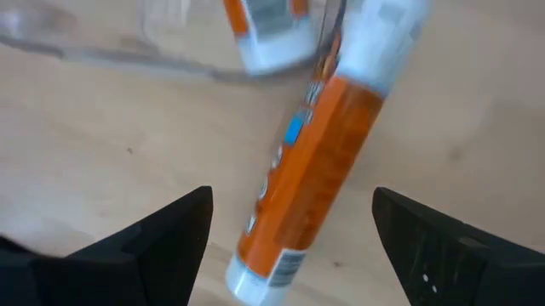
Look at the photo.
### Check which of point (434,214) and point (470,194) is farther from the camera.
point (470,194)

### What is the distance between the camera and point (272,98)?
roughly 214 mm

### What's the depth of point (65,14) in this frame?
roughly 232 mm

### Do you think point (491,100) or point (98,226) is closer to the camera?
point (491,100)

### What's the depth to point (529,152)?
roughly 193 mm

